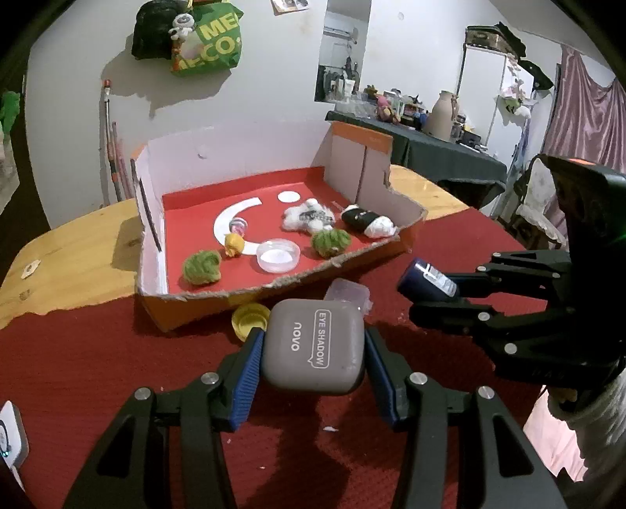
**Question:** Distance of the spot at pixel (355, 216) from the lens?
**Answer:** 0.266 m.

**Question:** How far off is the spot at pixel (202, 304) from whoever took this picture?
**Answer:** 0.149 m.

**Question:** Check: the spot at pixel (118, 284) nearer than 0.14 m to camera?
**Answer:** No.

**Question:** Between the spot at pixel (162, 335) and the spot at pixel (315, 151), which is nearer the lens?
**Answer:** The spot at pixel (162, 335).

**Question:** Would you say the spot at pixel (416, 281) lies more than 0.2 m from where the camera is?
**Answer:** No.

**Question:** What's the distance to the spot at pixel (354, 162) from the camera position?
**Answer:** 0.321 m.

